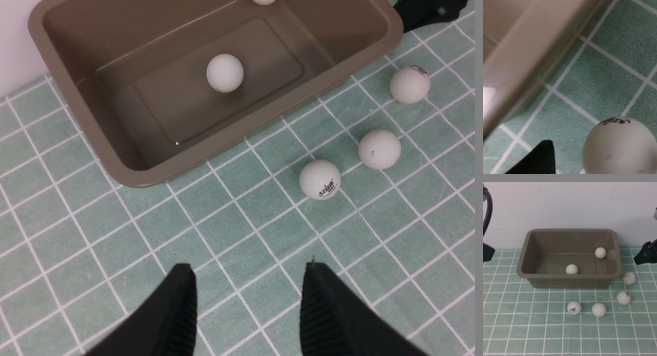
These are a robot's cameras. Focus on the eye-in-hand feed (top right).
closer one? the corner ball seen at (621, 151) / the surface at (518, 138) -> corner ball seen at (621, 151)
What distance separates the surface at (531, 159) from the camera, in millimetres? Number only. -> 97
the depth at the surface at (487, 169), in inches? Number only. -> 6.7
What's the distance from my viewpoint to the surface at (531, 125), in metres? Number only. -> 0.166
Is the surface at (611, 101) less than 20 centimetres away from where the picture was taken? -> Yes
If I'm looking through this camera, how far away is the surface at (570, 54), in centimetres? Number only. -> 16.6
